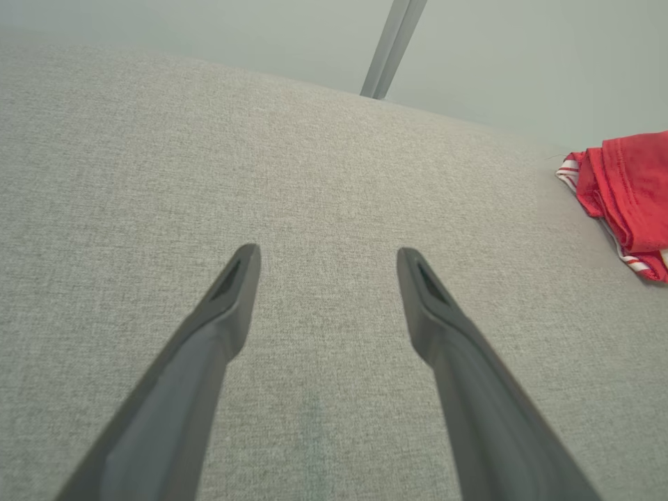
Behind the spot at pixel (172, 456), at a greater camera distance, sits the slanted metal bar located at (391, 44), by 0.585 m.
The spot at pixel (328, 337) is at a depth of 0.180 m.
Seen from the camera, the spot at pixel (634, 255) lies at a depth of 0.319 m.
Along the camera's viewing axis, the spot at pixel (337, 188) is 0.253 m out.
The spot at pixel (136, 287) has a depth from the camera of 0.162 m.
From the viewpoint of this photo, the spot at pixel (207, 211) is 0.203 m away.
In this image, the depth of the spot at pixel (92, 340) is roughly 0.143 m.
